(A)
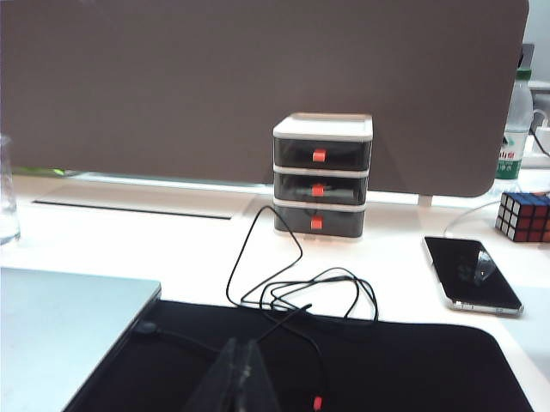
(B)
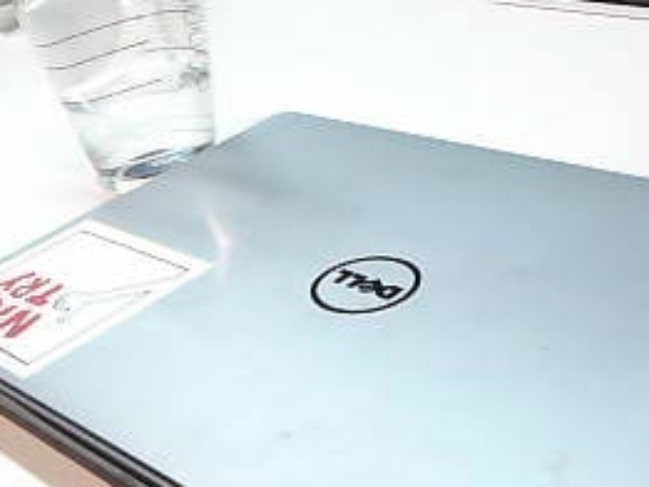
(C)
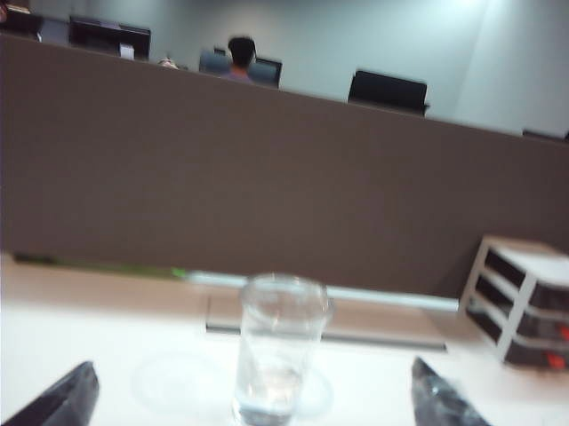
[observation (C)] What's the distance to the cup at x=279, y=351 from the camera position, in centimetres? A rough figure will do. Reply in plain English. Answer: Estimated at 38 centimetres.
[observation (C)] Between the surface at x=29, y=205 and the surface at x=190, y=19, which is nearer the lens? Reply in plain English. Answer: It's the surface at x=29, y=205.
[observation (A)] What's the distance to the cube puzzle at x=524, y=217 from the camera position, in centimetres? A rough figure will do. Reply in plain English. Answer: It's about 55 centimetres away.
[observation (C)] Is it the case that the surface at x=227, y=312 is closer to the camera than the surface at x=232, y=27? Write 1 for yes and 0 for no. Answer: 1
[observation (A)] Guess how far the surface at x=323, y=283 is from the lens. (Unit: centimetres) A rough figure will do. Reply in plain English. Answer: Close to 46 centimetres.
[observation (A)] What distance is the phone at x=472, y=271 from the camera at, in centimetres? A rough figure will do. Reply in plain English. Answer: 47 centimetres or so.
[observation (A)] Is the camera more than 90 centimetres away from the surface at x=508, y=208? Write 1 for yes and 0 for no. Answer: 0
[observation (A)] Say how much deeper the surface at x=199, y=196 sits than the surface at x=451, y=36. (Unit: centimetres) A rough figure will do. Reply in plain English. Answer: About 14 centimetres further away.
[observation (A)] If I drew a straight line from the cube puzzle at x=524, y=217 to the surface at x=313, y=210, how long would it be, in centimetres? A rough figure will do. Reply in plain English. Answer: The distance is about 30 centimetres.
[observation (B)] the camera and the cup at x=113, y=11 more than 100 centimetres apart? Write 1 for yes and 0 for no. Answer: 0
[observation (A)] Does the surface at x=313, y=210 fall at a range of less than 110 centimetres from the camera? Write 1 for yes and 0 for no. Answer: 1
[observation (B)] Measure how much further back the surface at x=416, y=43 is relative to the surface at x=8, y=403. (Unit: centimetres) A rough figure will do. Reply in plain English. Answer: Something like 31 centimetres.
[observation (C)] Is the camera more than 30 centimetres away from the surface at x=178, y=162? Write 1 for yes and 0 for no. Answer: 1
